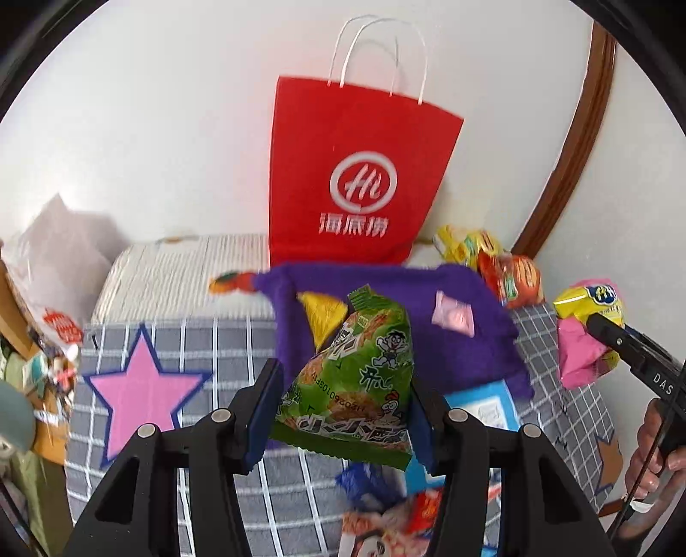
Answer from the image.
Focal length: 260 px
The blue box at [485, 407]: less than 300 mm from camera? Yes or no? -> yes
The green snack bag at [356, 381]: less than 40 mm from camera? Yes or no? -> no
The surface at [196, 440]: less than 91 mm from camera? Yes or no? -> yes
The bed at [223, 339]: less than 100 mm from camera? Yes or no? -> no
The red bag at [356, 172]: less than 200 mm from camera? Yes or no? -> no
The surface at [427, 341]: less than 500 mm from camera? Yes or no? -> yes
